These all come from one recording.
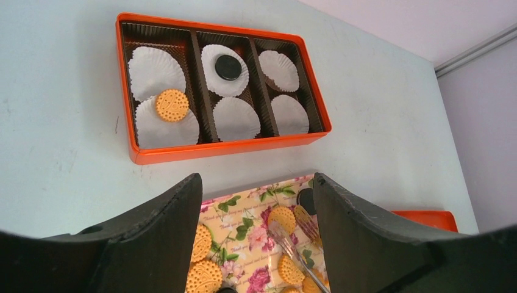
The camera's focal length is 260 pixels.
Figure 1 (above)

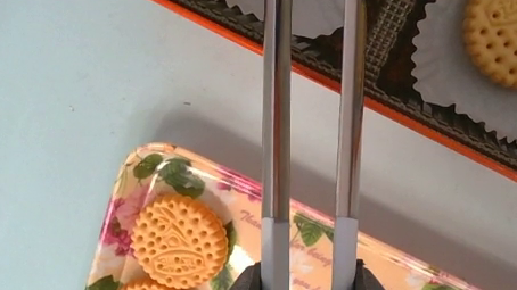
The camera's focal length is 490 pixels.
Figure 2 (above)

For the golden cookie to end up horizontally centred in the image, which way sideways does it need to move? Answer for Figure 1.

right

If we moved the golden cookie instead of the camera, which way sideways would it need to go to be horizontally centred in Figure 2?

right

